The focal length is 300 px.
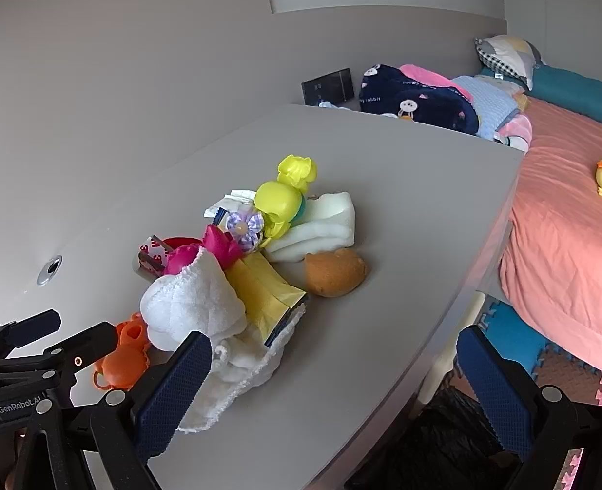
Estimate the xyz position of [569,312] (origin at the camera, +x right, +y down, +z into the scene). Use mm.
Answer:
(784, 200, 600)

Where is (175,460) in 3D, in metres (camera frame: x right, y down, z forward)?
(-0.090, 0.143, 0.151)

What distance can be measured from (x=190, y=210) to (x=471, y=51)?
172.1 cm

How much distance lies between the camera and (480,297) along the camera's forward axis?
52.5 centimetres

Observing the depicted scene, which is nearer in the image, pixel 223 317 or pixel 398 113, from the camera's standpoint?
pixel 223 317

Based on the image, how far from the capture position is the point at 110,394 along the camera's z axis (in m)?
0.069

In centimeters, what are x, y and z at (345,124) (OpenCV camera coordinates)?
(7.1, -20.4, 47.4)

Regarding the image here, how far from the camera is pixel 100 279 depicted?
0.308m

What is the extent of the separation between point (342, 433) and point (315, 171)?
190mm

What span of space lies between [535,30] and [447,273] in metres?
2.942

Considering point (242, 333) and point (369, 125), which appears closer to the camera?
point (242, 333)

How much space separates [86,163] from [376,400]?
0.514m

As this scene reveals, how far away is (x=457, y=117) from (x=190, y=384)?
661 mm

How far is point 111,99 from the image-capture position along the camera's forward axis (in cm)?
37.2

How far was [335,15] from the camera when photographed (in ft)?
1.930

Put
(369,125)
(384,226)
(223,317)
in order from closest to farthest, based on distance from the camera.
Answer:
(223,317), (384,226), (369,125)

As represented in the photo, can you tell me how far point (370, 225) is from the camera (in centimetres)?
27.7

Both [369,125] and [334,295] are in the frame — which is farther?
[369,125]

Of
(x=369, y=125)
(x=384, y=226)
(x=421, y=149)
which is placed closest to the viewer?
(x=384, y=226)

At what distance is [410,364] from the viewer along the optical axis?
0.573 feet

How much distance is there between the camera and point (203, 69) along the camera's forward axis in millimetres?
462

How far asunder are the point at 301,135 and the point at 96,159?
350 mm

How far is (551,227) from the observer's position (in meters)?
0.583
